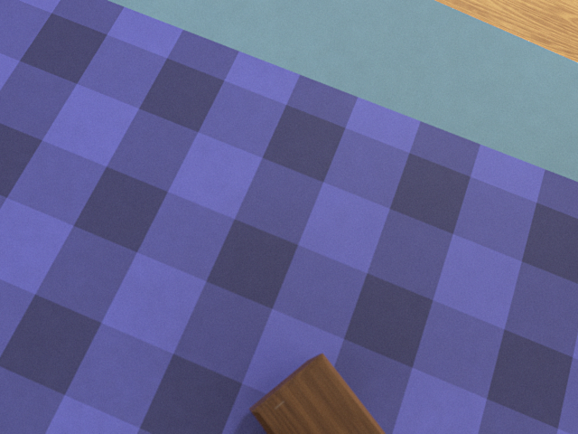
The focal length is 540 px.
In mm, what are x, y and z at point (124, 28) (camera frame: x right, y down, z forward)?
(-69, -79, 223)

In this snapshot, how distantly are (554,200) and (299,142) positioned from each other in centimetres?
10.3

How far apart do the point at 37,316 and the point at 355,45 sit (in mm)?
166

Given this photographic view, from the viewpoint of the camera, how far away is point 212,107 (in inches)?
8.48

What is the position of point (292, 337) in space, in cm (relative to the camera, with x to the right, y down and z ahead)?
(0.1, 4.3, 19.0)

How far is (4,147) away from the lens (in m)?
0.201

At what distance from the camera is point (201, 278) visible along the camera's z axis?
193 mm

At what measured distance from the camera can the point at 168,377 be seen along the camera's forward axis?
0.595ft

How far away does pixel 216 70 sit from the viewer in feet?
0.725

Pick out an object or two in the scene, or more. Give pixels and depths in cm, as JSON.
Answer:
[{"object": "block", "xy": [313, 404], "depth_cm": 15.0}]

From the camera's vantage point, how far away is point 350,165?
213 mm

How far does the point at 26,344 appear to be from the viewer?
180 millimetres

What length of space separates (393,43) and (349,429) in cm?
16.1

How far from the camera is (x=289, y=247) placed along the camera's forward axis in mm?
200
